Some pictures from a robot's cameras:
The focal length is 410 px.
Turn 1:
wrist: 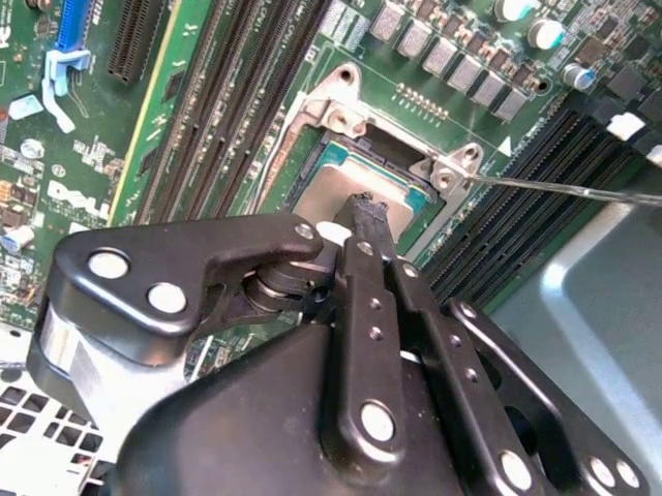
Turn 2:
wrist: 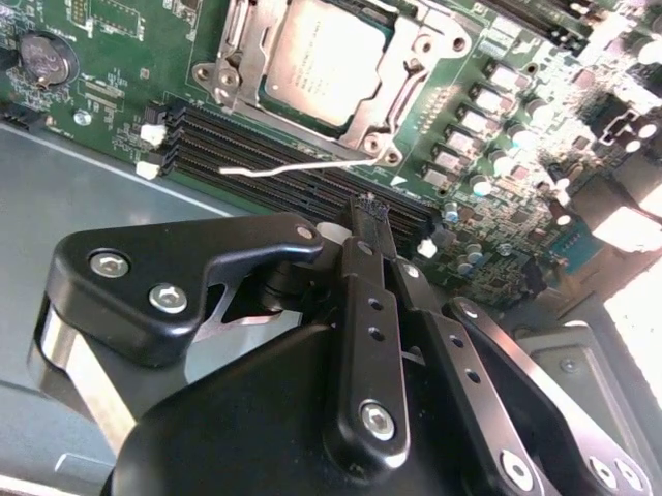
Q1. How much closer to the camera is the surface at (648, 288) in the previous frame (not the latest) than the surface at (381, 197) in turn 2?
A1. 6.6 centimeters.

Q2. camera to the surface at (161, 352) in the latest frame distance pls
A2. About 6.9 centimeters.

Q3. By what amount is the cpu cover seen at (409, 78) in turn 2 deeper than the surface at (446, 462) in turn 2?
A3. About 9.8 centimeters.

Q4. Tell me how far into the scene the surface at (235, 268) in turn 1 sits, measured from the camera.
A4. About 9.3 centimeters.

